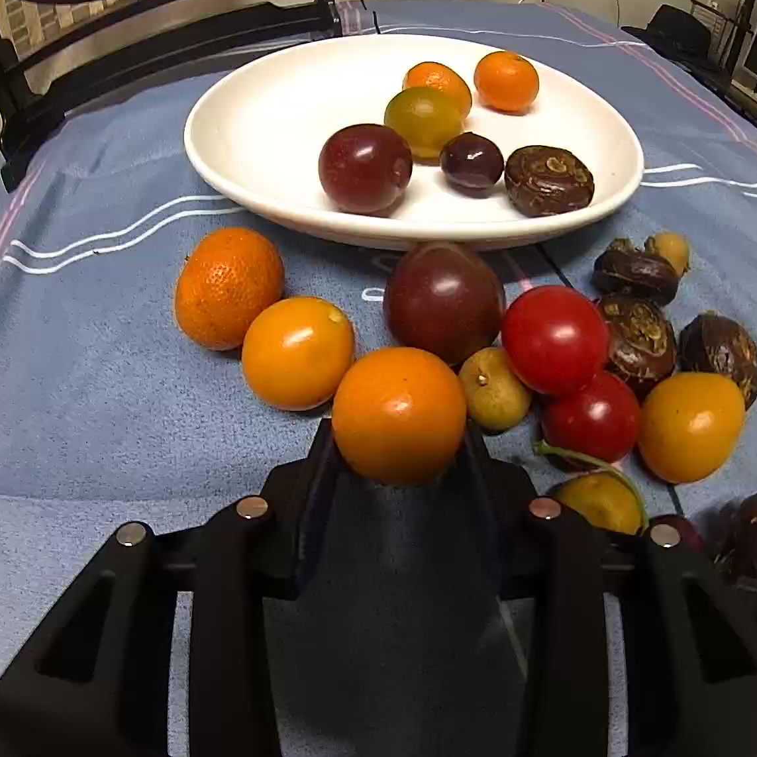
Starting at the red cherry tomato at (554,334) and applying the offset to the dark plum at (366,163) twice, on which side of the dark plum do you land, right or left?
left

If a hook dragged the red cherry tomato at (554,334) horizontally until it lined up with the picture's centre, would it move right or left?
left

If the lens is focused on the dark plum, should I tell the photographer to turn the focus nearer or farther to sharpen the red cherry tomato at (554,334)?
nearer

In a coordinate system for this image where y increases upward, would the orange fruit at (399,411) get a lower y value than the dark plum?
yes

